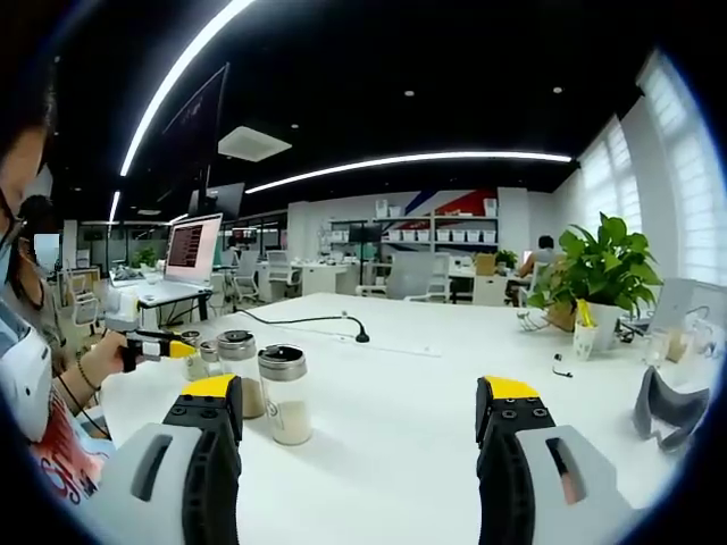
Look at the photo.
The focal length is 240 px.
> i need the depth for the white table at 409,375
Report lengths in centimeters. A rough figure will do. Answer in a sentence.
The distance between the lens and the white table at 409,375 is 43 centimeters.
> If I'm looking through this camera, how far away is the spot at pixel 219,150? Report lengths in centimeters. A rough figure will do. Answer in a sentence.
The range from the camera to the spot at pixel 219,150 is 279 centimeters.
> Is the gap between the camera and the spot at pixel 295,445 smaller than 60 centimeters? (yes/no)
Yes
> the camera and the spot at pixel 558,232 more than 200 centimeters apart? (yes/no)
Yes
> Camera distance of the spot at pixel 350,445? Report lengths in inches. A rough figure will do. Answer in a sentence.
The camera sees the spot at pixel 350,445 at a depth of 9 inches.
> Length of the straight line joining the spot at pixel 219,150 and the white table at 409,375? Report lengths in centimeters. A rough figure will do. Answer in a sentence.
A straight line from the spot at pixel 219,150 to the white table at 409,375 would be 380 centimeters long.
